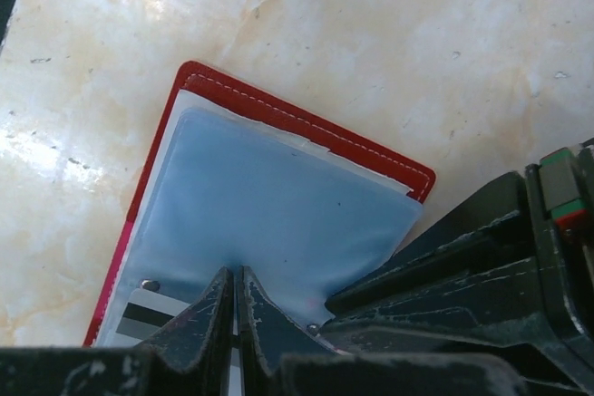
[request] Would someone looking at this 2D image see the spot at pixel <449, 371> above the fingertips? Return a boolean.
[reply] false
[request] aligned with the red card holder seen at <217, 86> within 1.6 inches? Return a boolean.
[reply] false
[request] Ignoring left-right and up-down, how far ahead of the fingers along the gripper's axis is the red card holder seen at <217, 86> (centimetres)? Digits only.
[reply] 3.7
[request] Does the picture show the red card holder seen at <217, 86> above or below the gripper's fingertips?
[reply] above
